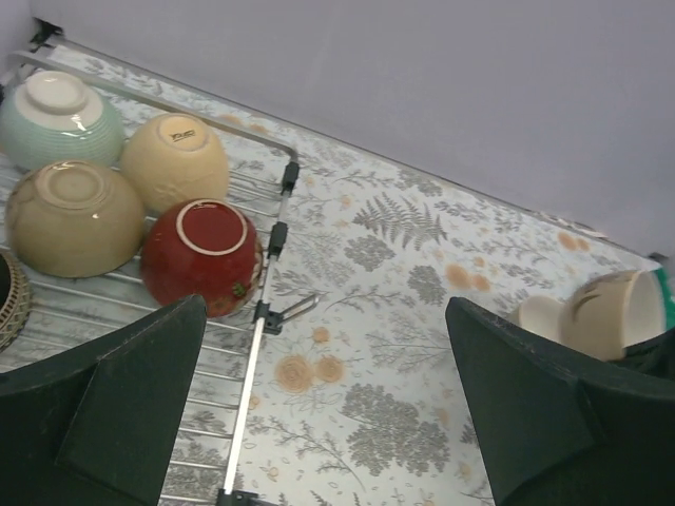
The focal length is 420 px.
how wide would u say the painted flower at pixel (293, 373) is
Approx. 3.9 cm
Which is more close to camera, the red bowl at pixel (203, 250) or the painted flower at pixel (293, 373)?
The red bowl
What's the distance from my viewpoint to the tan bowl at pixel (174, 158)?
Approx. 38.6 cm
